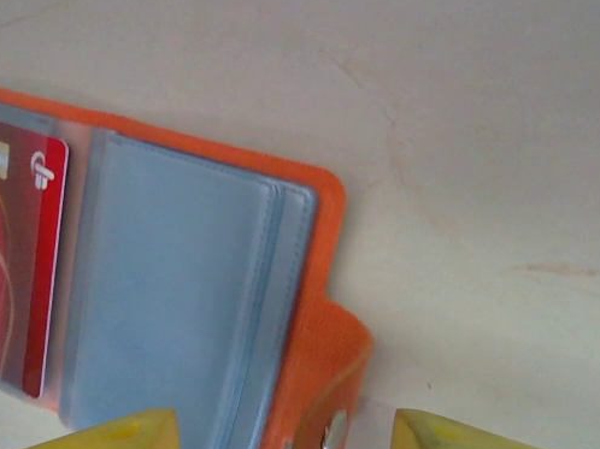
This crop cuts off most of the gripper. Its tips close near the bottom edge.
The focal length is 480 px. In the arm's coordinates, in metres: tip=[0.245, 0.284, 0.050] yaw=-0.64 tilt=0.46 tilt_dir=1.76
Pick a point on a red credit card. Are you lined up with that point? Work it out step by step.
Red credit card: pixel (0, 171)
Spot straight below the gripper: (323, 379)
Error right in the picture ≈ -0.102 m
Error up in the picture ≈ 0.052 m
Picture right, in the arm's axes = (cos(yaw), sin(yaw)) = (cos(-0.64), sin(-0.64)) = (0.802, -0.597)
Picture up, in the arm's axes = (-sin(yaw), cos(yaw)) = (0.597, 0.802)
Move = error right · picture right + error up · picture up = -0.102 · (0.802, -0.597) + 0.052 · (0.597, 0.802) = (-0.051, 0.103) m
New position = tip + move = (0.245, 0.284) + (-0.051, 0.103) = (0.194, 0.387) m
Distance to move = √((-0.051)² + 0.103²) = 0.115 m
Lined up (within 0.02 m)? 0.115 ≥ 0.02, so no
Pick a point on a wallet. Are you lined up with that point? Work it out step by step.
Wallet: pixel (124, 265)
Spot straight below the gripper: (323, 379)
Error right in the picture ≈ -0.058 m
Error up in the picture ≈ 0.026 m
Picture right, in the arm's axes = (cos(yaw), sin(yaw)) = (cos(-0.64), sin(-0.64)) = (0.802, -0.597)
Picture up, in the arm's axes = (-sin(yaw), cos(yaw)) = (0.597, 0.802)
Move = error right · picture right + error up · picture up = -0.058 · (0.802, -0.597) + 0.026 · (0.597, 0.802) = (-0.031, 0.055) m
New position = tip + move = (0.245, 0.284) + (-0.031, 0.055) = (0.214, 0.339) m
Distance to move = √((-0.031)² + 0.055²) = 0.063 m
Lined up (within 0.02 m)? 0.063 ≥ 0.02, so no
